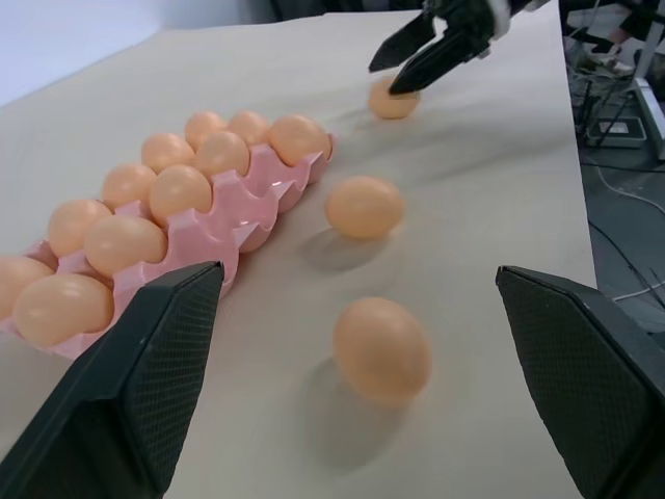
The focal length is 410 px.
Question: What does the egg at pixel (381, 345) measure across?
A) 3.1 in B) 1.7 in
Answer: B)

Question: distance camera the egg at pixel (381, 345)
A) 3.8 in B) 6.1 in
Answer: B)

